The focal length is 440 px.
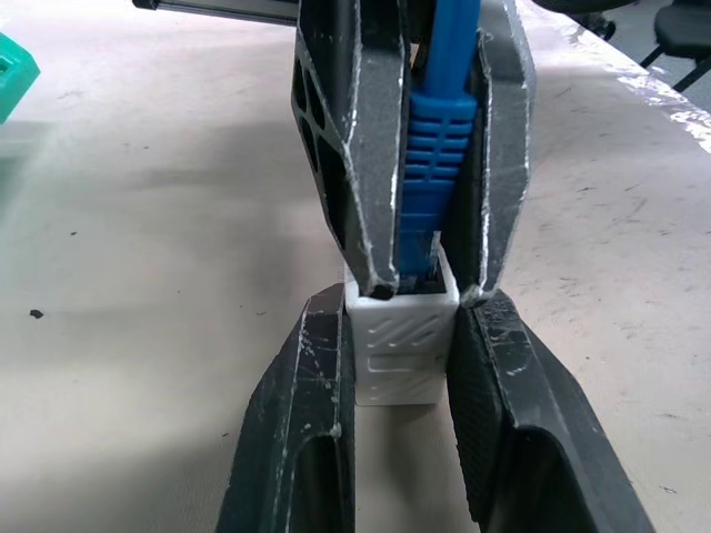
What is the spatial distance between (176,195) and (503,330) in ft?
0.363

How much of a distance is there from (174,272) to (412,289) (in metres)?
0.066

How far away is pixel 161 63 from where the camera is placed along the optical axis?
0.682ft

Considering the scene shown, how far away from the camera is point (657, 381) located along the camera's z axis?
0.098 metres

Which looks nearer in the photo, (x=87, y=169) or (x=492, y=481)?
(x=492, y=481)

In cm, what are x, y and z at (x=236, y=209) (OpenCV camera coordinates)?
(-3.6, -1.8, 13.3)

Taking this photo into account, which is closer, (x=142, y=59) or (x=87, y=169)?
(x=87, y=169)

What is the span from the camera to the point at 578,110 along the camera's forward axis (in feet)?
0.610

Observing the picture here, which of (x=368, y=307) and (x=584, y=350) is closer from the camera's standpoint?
(x=368, y=307)

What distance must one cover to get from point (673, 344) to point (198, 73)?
0.209 m

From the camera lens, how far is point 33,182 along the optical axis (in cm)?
14.4

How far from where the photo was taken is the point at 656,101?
195mm

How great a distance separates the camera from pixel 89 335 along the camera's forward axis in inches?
4.07

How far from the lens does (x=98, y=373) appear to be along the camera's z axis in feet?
0.320

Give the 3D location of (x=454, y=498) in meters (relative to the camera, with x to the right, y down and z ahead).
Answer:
(0.019, 0.043, 0.081)

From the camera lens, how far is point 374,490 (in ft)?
0.269

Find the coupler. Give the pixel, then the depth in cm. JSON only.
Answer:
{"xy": [401, 345], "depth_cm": 8.3}

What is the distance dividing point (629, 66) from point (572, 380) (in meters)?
0.227
